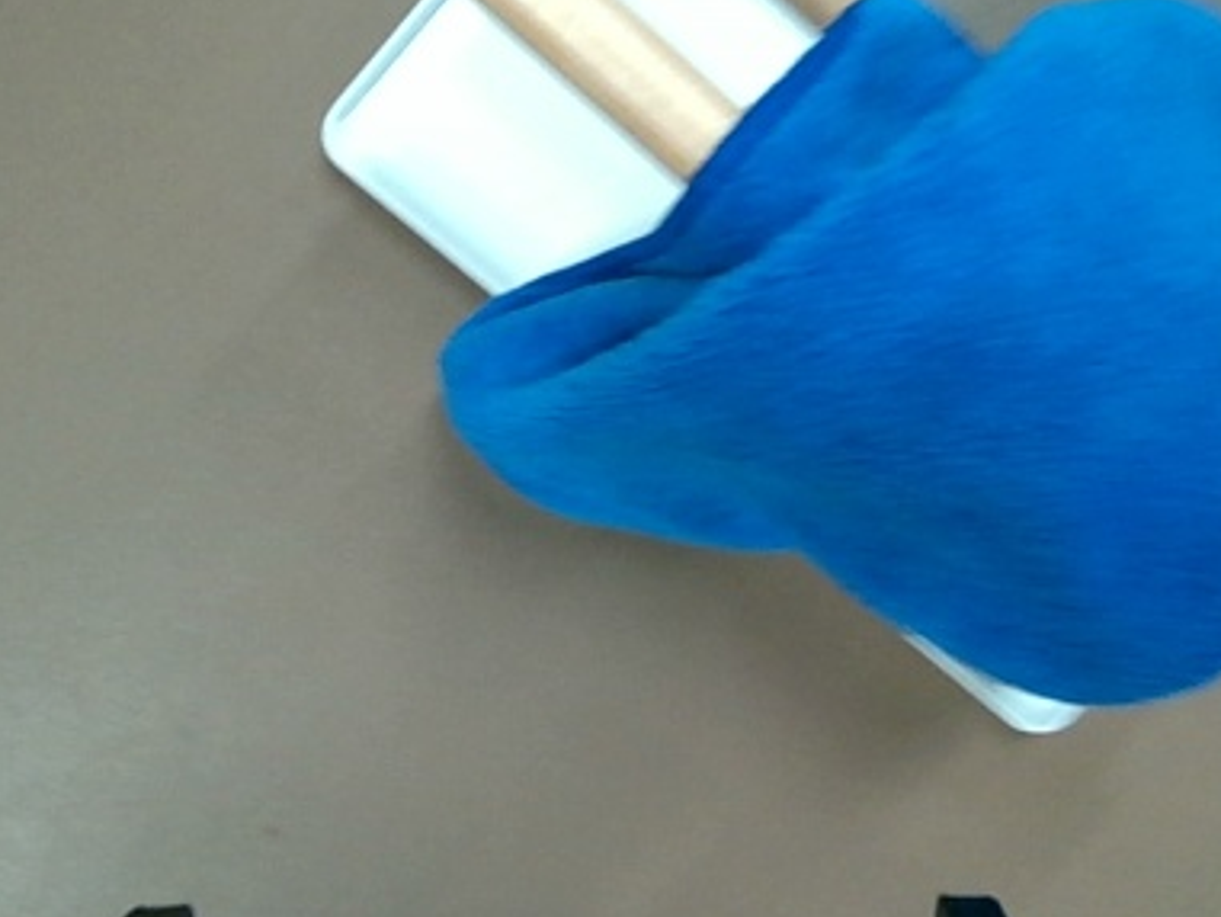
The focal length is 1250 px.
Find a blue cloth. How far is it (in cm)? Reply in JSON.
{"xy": [1036, 331], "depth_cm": 17.8}
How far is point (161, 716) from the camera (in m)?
0.31
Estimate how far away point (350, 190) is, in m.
0.31
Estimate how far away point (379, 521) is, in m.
0.31
